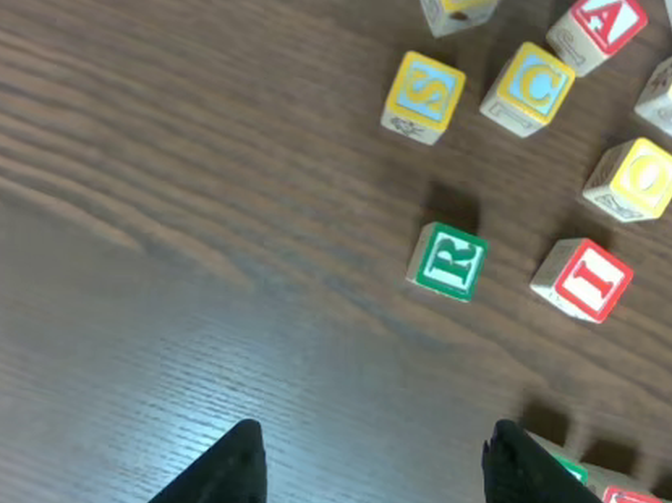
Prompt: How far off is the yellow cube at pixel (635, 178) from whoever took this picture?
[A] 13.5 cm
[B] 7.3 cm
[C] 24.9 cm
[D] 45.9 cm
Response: C

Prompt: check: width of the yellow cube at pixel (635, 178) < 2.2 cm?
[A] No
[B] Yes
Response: A

